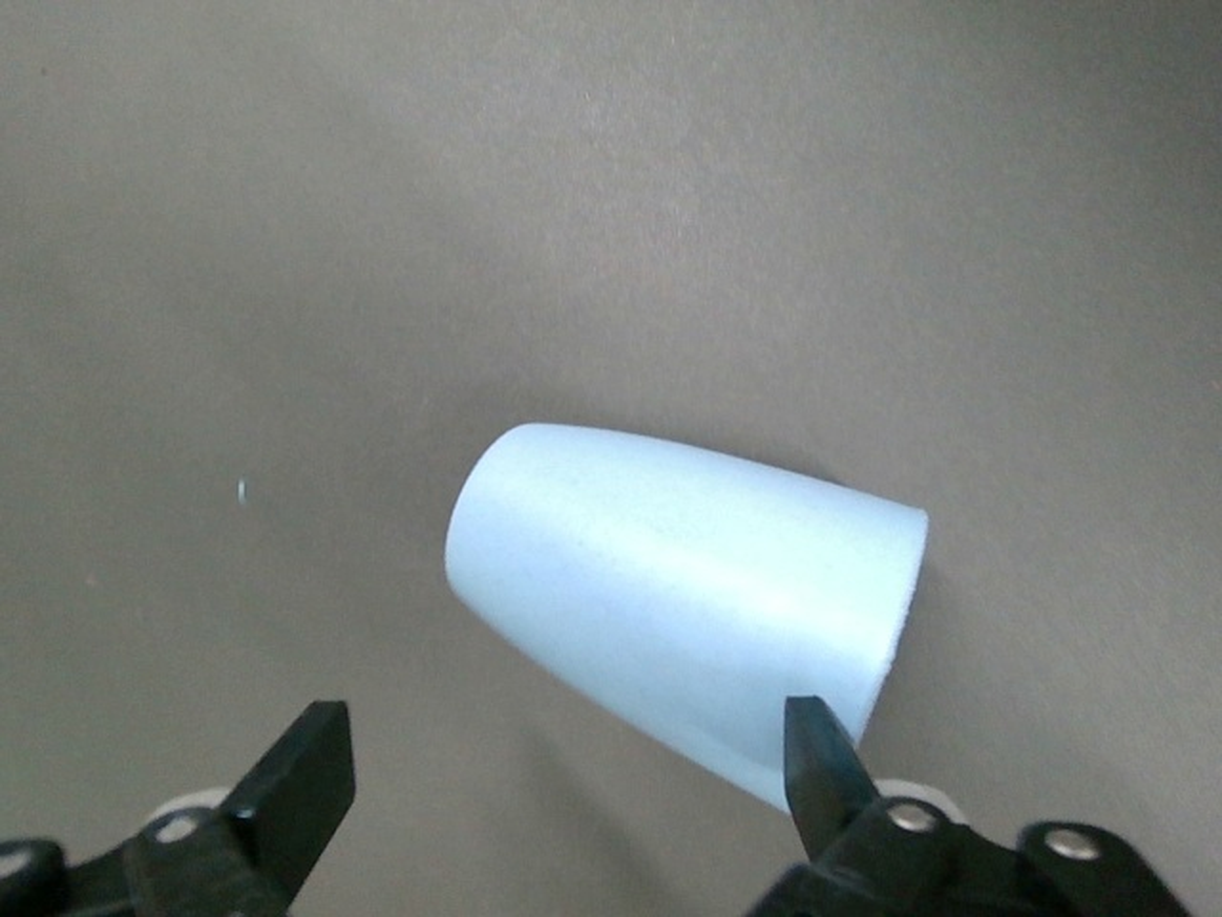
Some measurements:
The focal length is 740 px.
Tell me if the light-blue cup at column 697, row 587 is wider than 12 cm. No
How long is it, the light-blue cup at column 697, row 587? I'd guess 11.2 cm.
